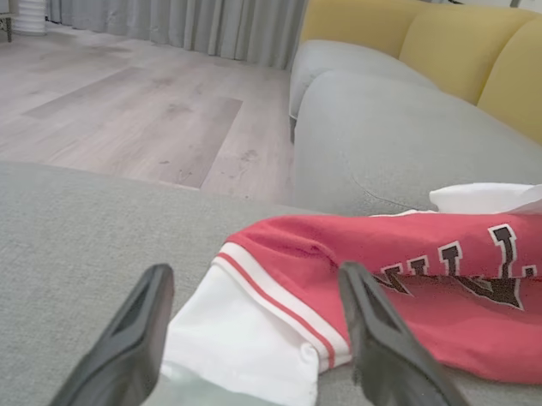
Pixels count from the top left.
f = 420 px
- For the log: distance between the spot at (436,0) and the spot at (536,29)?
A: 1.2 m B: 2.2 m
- B: 2.2 m
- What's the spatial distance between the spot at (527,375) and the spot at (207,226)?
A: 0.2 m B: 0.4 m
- A: 0.2 m
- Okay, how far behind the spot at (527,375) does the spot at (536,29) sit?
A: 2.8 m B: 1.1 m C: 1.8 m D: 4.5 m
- B: 1.1 m
